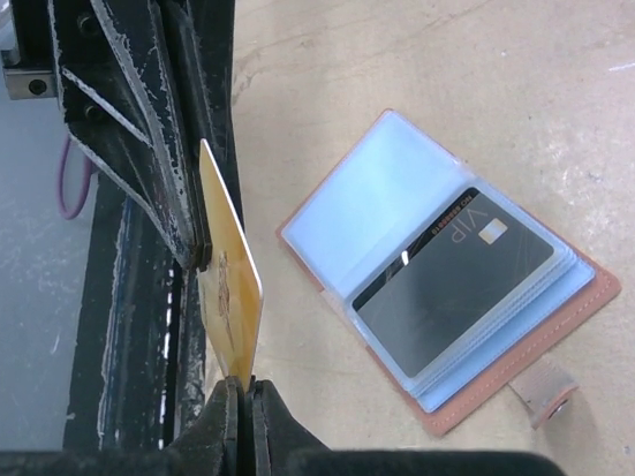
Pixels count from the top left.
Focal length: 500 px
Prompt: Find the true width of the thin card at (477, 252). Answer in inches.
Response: About 2.0 in.

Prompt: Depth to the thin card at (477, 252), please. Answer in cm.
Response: About 23.4 cm.

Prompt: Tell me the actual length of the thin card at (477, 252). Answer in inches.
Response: About 3.3 in.

